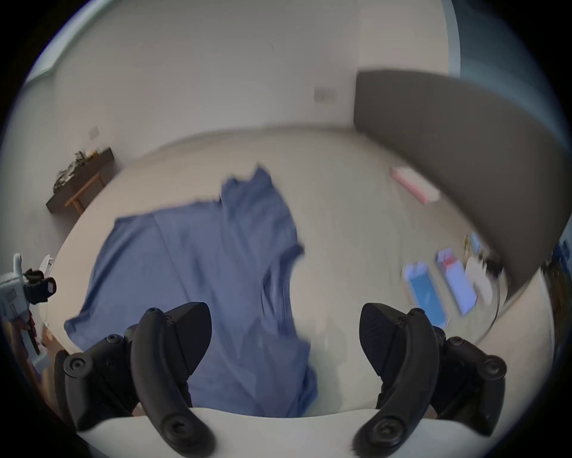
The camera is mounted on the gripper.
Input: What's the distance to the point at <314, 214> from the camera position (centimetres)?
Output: 43.7 centimetres
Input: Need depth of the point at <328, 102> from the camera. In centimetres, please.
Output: 106.1 centimetres
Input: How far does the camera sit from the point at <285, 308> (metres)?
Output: 0.273 metres
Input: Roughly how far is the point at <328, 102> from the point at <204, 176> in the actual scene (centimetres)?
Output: 111.8 centimetres
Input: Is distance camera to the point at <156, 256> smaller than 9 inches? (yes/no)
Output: No
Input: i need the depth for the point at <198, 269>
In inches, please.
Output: 12.9 inches
